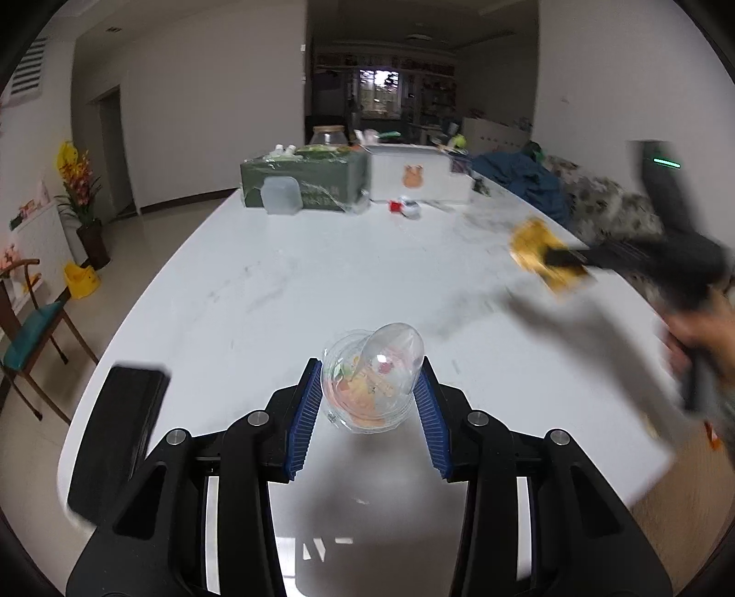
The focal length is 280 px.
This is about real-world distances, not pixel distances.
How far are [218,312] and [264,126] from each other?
308.8 cm

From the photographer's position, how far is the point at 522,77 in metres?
2.608

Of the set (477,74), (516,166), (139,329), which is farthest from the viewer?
(477,74)

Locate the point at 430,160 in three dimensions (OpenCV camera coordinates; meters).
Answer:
(0.123, -0.280, 0.516)

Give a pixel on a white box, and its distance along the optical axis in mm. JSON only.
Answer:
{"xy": [415, 172], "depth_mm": 526}

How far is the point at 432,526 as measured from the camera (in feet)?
0.411

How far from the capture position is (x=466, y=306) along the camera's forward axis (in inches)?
11.60

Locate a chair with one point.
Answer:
[32,335]

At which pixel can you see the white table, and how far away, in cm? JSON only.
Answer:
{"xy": [275, 284], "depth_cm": 31.6}

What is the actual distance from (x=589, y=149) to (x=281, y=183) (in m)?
1.972

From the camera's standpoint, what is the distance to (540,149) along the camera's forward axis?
177.3cm

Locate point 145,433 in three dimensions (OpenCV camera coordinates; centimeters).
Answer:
(-17.3, 10.4, 14.8)

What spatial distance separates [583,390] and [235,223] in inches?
22.40

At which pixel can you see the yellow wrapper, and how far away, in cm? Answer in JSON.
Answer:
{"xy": [535, 250], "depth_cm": 21.2}

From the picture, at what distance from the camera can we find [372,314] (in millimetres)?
280

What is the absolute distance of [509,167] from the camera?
4.889 feet

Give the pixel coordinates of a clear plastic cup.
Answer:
(372,381)

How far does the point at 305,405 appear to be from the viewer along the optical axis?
93mm

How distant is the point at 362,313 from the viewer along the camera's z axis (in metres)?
0.281

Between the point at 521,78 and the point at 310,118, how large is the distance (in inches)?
118.61

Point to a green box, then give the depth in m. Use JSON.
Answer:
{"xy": [305, 183], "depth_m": 0.476}

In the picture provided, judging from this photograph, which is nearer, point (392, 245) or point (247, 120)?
point (392, 245)

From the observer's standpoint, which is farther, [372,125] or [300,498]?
[372,125]
